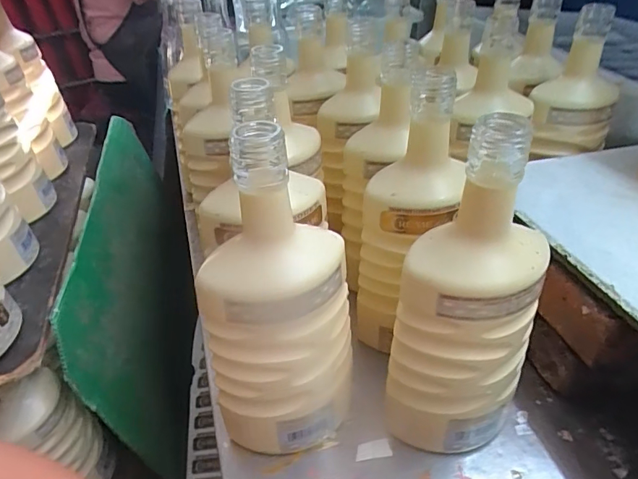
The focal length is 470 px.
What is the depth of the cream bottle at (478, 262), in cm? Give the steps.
Opposite edges: (511, 112), (427, 450)
True span ≈ 23.0 cm
Span in the image = √((511 − 427)² + (450 − 112)²) = 348 px
Distance = focal length × true span / span in the image = 470 × 23.0 / 348 = 31.1 cm
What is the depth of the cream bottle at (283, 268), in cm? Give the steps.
Opposite edges: (260, 121), (285, 454)
True span ≈ 23.0 cm
Span in the image = √((285 − 260)² + (454 − 121)²) = 334 px
Distance = focal length × true span / span in the image = 470 × 23.0 / 334 = 32.4 cm
